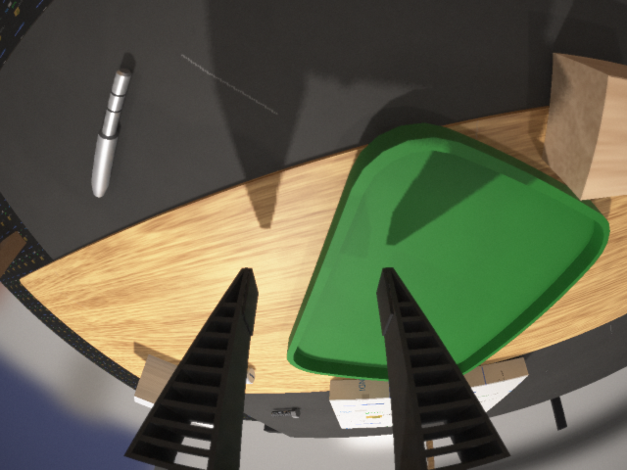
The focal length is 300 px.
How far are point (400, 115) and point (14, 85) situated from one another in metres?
0.187

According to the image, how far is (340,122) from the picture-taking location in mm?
101

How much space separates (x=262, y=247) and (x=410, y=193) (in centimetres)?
7.4

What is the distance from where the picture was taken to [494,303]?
0.525 ft

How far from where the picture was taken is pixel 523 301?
159mm

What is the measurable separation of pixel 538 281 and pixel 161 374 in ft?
1.091

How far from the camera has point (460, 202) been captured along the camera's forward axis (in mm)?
114

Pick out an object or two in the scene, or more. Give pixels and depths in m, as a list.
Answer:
- bolt (287, 412): 0.339 m
- plug (109, 134): 0.098 m
- tray (443, 251): 0.133 m
- block (588, 125): 0.063 m
- box (375, 402): 0.241 m

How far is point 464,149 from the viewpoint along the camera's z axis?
8.8 centimetres

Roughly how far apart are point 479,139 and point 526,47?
1.64 inches

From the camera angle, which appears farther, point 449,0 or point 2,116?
point 2,116

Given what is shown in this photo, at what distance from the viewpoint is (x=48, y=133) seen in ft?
0.339

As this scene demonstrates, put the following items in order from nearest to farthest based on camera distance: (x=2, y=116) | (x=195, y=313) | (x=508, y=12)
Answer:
(x=508, y=12) → (x=2, y=116) → (x=195, y=313)

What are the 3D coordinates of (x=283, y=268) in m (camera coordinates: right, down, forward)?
(-0.015, 0.017, 0.152)

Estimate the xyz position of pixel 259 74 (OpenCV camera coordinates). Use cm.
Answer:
(-1.9, -5.5, 9.1)

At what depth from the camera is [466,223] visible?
121 mm

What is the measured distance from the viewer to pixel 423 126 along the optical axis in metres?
0.094
